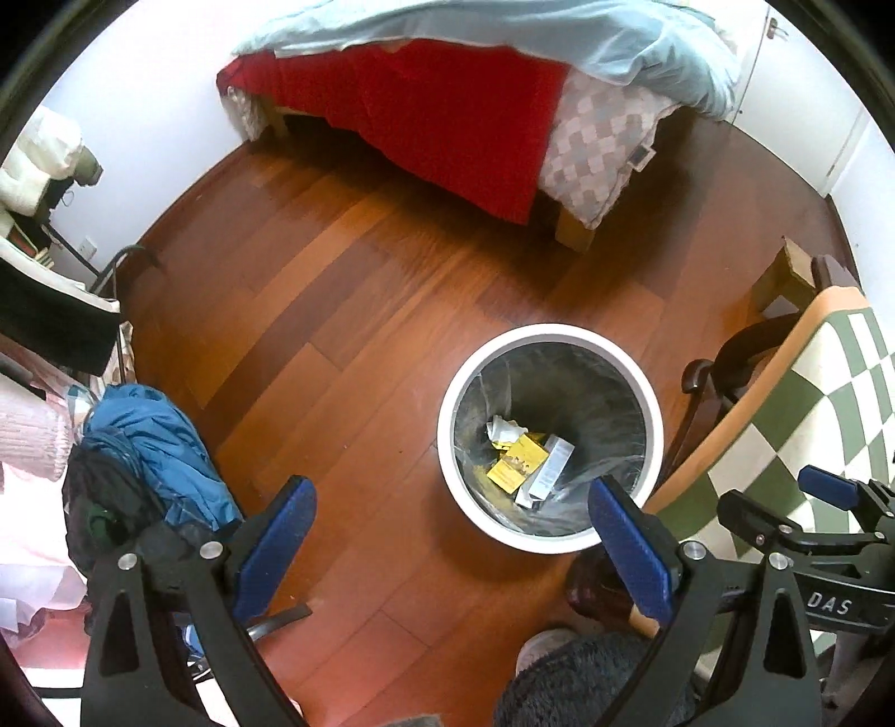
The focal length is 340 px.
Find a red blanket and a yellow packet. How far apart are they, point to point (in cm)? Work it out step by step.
Red blanket: pixel (464, 117), depth ≈ 55.1 cm
Yellow packet: pixel (526, 455), depth ≈ 54.5 cm
Difference across the image ≈ 66.5 cm
Depth difference = 55.1 − 54.5 = 0.6 cm
Total distance = √(difference across the image² + depth difference²) = √(66.5² + 0.6²) = 66.5 cm
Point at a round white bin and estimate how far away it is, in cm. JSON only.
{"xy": [545, 331], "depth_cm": 38.0}
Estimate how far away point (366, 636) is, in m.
0.499
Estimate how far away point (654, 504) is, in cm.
37.6
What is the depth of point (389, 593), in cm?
53.1
